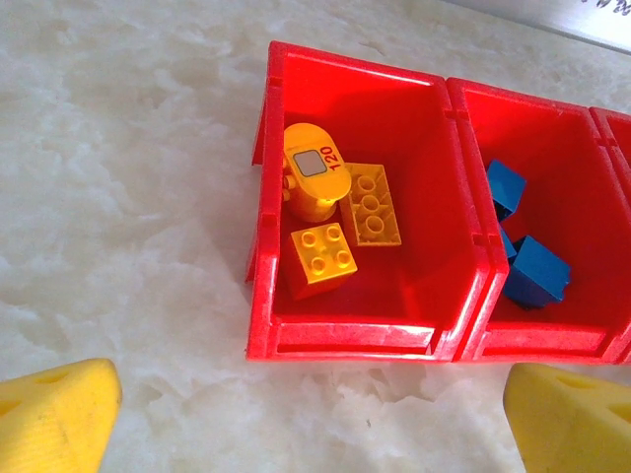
### Camera-to-point [354, 208] range?
Around 26.6 centimetres.

### Farther one, point [171, 358] or point [137, 200]?
I'd go with point [137, 200].

### How far is point [154, 151] from where the picture was taken?
Close to 27.2 centimetres.

### From this vantage point, how far off is point [597, 195]?
Point [597, 195] sits about 26.5 centimetres away.

### Which of point [24, 283] or point [545, 21] is the shorter distance from the camera?
Point [24, 283] is closest.

